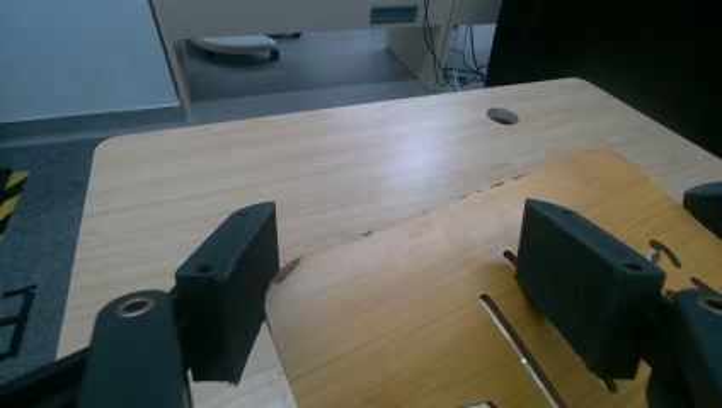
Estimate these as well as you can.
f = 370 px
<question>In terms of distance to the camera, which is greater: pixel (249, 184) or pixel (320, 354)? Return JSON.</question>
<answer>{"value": "pixel (249, 184)"}</answer>
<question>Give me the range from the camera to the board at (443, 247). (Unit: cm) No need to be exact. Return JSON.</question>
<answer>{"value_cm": 9}</answer>
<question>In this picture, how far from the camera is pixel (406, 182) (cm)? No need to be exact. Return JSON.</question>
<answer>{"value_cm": 43}</answer>
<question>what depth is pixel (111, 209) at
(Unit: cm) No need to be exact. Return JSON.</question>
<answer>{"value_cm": 37}</answer>
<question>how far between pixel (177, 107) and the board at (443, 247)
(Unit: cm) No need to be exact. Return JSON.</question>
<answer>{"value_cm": 166}</answer>
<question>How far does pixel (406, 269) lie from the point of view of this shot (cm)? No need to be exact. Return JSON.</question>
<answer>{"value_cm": 9}</answer>
